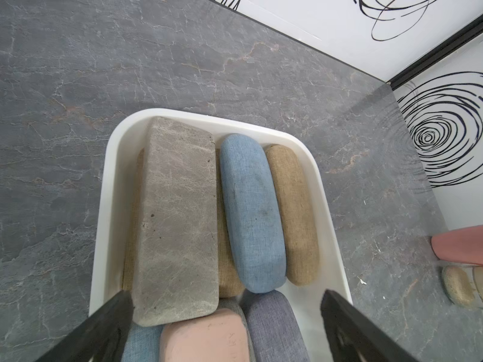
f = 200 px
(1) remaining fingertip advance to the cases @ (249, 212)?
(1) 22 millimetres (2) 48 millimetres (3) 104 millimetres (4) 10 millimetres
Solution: 3
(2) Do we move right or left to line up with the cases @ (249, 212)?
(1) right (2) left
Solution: 1
